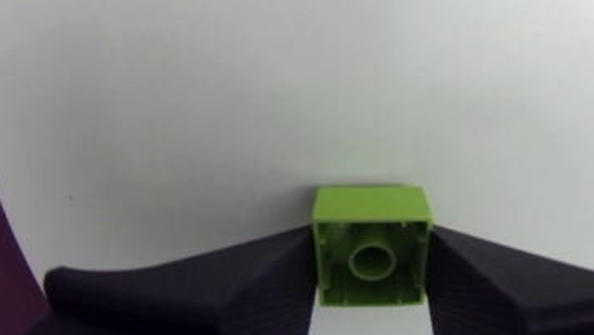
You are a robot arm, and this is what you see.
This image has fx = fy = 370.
Looking at this photo, what's the depth of pixel column 454, row 302? Roughly is fine.
7 centimetres

Estimate the camera's range to pixel column 150, row 55. Roughly is fine.
11 centimetres

What's the depth of pixel column 65, row 124 in this frame? Roughly is fine.
13 centimetres

Kindly provide the distance between pixel column 340, row 101 and pixel column 157, row 98. Roughly is fine.
6 centimetres

How much distance separates the camera from pixel column 340, row 101? Roughly is fine.
11 centimetres

